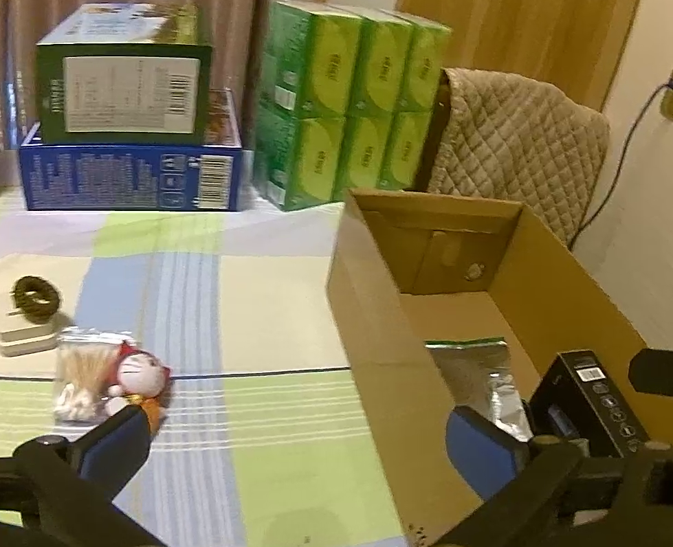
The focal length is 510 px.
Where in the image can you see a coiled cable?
(31,314)

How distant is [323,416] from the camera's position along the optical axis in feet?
1.398

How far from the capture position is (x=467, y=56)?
788mm

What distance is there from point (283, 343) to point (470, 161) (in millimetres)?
524

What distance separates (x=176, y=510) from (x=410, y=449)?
17.2 centimetres

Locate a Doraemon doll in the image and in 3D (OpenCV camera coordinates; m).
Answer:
[140, 378], at (-0.151, 0.081, 0.370)

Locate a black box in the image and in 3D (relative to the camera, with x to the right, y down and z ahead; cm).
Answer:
[598, 396], at (22.3, 10.2, 38.5)

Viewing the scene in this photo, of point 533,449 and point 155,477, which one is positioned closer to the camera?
point 533,449

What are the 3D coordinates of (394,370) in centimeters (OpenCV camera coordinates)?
(4.3, 7.0, 37.0)

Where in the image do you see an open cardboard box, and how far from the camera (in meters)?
(581, 279), 0.456 meters

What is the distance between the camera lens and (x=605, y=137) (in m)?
0.909

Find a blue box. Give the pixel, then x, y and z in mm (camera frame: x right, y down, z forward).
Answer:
[127, 177], at (-249, -117, 574)

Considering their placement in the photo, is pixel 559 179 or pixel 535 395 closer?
pixel 535 395

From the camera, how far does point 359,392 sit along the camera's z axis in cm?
44.7

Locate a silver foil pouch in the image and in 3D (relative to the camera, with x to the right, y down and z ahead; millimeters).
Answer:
(478, 376), at (123, 87, 423)

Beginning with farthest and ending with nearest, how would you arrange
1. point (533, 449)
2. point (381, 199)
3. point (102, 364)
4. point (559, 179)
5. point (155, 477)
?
point (559, 179) > point (381, 199) > point (102, 364) > point (155, 477) > point (533, 449)

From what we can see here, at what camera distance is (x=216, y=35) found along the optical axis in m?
1.388

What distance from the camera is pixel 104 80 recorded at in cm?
49.5

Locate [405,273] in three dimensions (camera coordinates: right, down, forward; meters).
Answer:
(0.076, 0.000, 0.559)

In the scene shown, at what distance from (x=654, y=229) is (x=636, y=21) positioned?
41.6cm

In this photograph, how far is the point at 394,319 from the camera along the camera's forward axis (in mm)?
367

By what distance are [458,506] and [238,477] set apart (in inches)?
6.74

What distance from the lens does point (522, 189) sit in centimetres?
91.2
